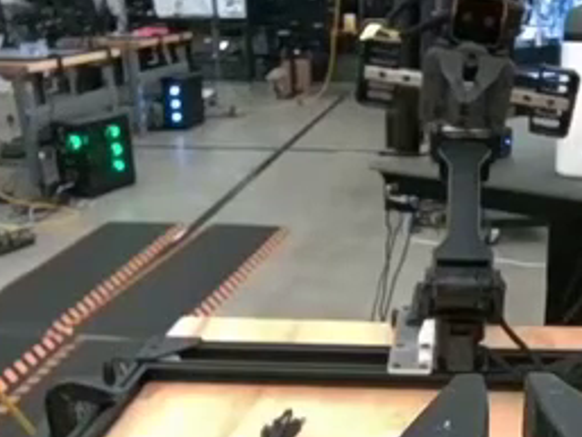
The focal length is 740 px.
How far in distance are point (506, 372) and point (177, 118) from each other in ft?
17.443

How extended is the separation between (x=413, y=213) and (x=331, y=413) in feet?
2.065

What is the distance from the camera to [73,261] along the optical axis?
3.584m

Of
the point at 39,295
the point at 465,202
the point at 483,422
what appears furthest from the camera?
the point at 39,295

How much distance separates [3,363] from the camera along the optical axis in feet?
8.714

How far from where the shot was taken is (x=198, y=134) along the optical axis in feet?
19.594

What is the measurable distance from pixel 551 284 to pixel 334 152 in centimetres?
425.9

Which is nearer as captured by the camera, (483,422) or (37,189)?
(483,422)

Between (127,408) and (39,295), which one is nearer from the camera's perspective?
(127,408)

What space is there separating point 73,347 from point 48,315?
33.2 centimetres

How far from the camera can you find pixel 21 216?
4283 mm

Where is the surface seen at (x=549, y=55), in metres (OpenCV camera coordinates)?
(0.452, -0.288, 1.255)

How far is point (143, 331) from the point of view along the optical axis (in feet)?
9.190

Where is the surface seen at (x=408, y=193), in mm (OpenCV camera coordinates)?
(207, -43, 1277)

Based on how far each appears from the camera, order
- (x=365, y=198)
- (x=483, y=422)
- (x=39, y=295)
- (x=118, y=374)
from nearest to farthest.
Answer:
(x=483, y=422) < (x=118, y=374) < (x=39, y=295) < (x=365, y=198)

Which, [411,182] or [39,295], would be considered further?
[39,295]

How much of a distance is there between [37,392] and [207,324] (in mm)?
1654

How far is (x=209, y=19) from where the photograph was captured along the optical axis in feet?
18.550

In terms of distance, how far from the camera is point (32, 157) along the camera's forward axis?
4.476 m

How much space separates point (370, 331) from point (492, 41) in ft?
1.404

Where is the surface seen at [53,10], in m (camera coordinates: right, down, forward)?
(-1.452, -1.300, 5.170)

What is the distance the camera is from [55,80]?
5.025 metres

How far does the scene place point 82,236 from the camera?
3.908 meters
